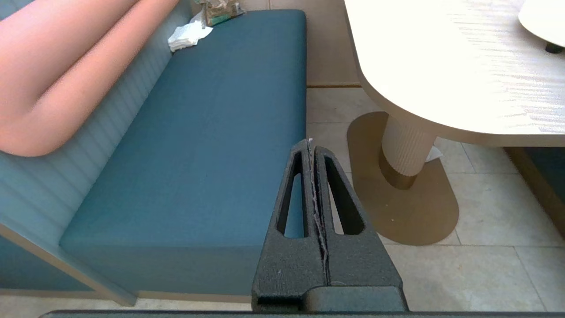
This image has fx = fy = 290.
Q1. Guess how far pixel [409, 204] is from the lens.
Options: 114.4cm | 237.8cm
A1. 114.4cm

Q2. From where this photo was taken, how far away is pixel [425, 279]?
Options: 54.8cm | 97.0cm
A2. 97.0cm

Q3. Can you tell how far pixel [230, 35] is from the camera?
Options: 63.8cm | 214.1cm | 116.9cm | 34.8cm
A3. 116.9cm

